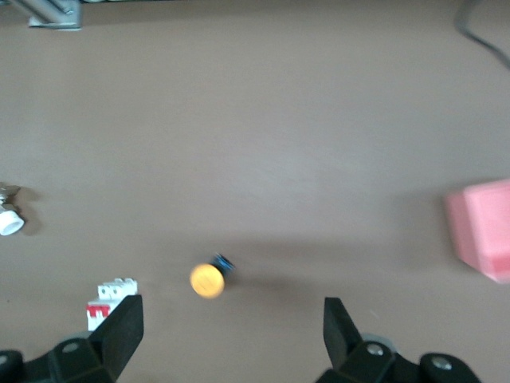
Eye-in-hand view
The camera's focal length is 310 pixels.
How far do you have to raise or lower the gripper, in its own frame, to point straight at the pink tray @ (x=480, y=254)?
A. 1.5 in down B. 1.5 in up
A
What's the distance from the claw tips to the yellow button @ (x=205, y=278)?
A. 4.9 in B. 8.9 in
B
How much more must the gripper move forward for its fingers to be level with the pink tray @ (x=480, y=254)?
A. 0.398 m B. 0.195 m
B
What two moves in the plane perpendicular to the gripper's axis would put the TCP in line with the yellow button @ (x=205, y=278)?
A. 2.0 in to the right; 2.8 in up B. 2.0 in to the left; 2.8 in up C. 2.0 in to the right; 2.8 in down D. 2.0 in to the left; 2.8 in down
D
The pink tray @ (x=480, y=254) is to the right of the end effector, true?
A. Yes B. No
A
